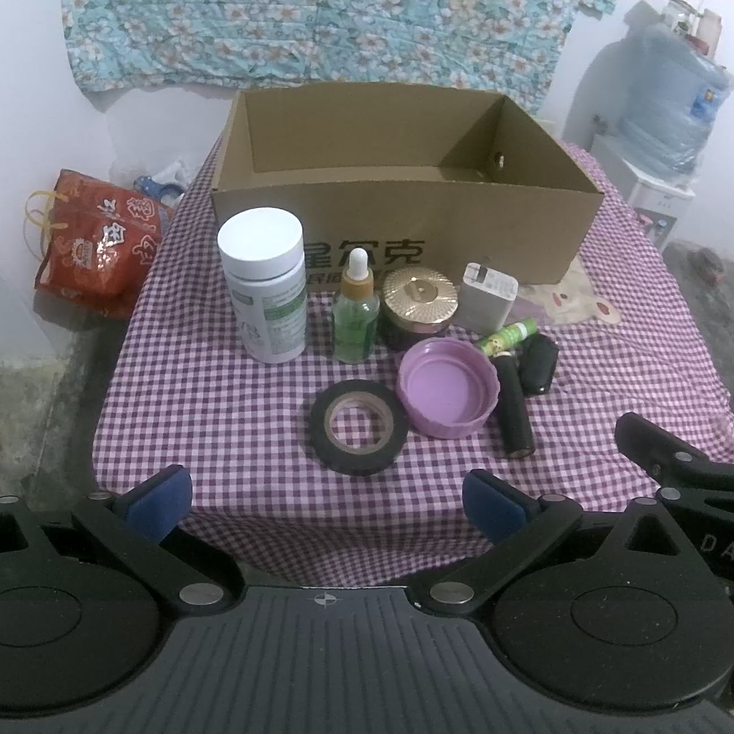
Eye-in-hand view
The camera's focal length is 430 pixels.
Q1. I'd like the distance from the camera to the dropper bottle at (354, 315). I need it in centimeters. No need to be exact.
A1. The depth is 27 cm.

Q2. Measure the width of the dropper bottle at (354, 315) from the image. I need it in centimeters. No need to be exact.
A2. It's about 3 cm across.

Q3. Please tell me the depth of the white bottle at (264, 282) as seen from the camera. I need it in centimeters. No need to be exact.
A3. I'd say 24 cm.

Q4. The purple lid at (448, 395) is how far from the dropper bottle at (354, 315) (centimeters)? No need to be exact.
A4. The distance is about 9 cm.

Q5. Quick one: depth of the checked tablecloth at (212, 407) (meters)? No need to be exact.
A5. It's about 0.29 m away.

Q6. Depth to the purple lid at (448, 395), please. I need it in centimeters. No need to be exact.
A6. Roughly 29 cm from the viewpoint.

